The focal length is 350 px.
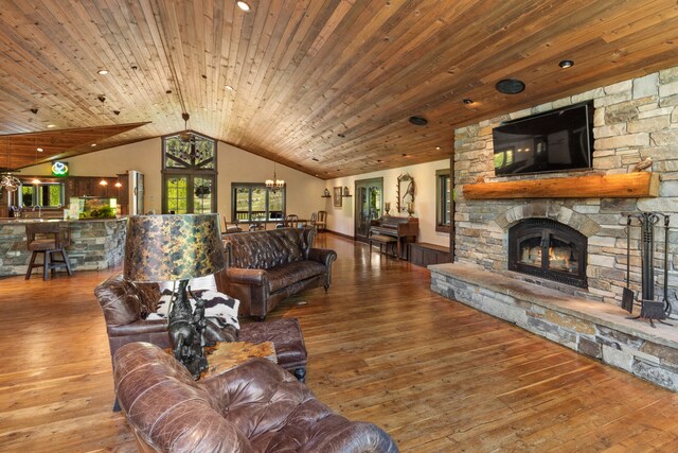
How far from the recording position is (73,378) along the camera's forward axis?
276 cm

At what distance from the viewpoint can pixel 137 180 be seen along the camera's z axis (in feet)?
38.3

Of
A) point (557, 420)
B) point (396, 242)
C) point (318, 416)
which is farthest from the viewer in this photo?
point (396, 242)

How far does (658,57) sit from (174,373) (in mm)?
4042

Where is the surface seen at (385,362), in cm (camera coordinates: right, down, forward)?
(40, 119, 304)

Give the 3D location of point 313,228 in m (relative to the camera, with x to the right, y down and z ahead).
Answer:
(-0.44, 0.04, 5.91)

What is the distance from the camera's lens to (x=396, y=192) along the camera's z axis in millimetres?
9461

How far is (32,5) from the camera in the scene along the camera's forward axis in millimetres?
3494

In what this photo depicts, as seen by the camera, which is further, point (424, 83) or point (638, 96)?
point (424, 83)

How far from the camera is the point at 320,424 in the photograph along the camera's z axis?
4.79 feet

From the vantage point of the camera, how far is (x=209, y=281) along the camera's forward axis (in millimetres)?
4074

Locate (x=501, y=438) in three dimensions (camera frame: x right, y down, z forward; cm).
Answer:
(96, 126, 205)

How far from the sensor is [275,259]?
5250mm

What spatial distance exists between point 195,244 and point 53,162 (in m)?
13.2

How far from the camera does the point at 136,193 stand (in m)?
11.5

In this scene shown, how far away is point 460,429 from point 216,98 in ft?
24.3

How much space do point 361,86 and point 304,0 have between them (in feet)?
5.79

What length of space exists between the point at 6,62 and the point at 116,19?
1.71 meters

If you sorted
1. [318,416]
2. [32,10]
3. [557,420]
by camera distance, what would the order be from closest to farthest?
1. [318,416]
2. [557,420]
3. [32,10]

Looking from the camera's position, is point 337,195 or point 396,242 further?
point 337,195

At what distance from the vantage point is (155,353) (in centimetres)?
127

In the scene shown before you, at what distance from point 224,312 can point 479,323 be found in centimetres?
287

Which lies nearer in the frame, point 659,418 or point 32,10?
point 659,418
